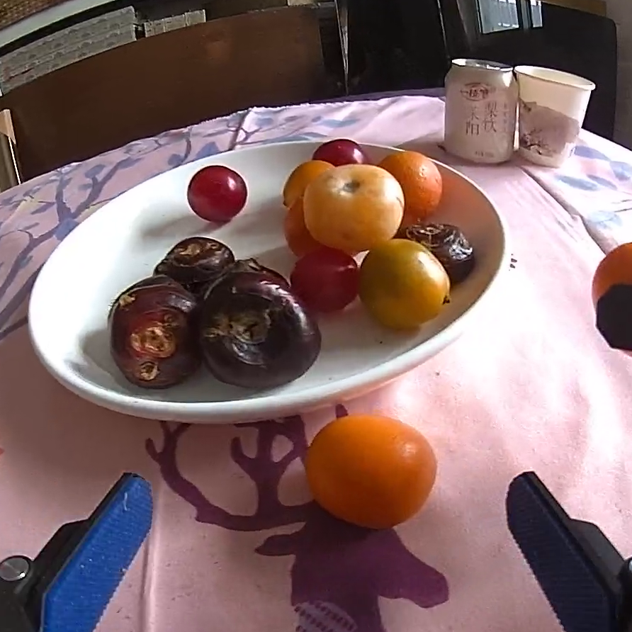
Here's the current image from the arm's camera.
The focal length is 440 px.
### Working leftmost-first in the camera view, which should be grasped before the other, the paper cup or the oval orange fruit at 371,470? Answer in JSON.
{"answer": "the oval orange fruit"}

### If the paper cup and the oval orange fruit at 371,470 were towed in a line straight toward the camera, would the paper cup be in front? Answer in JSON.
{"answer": "no"}

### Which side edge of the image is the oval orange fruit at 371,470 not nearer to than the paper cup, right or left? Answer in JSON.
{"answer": "right"}

